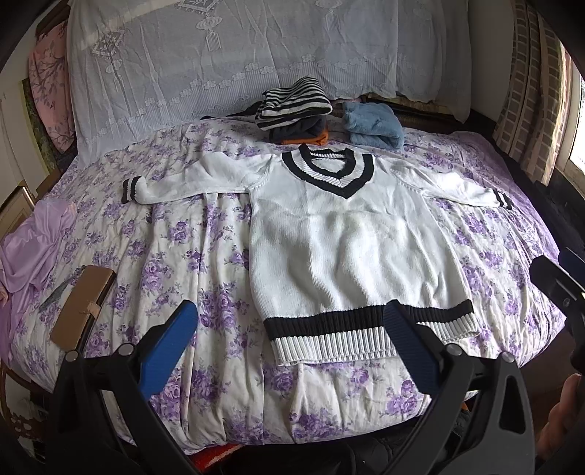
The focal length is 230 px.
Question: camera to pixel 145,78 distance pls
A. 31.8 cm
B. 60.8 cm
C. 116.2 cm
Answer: B

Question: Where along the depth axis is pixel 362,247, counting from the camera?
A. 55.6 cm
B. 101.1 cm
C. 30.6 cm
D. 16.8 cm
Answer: C

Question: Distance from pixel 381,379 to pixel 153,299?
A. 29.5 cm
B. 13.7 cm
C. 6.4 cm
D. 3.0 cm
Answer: A

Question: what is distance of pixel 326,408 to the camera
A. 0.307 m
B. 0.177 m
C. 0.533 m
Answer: B

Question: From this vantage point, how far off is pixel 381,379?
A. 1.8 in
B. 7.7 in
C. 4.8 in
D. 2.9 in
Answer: B

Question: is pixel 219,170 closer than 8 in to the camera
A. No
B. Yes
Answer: A

